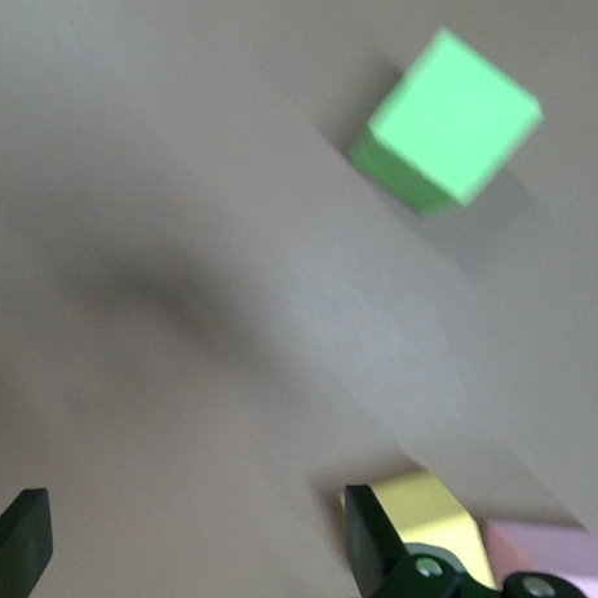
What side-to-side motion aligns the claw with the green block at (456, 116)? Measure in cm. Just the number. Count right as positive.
12.1

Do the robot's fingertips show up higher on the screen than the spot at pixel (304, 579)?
yes

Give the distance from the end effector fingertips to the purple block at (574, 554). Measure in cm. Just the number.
23.5

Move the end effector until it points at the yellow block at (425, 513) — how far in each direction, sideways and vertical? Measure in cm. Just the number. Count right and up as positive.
[11.8, -6.2]

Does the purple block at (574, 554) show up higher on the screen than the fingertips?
no

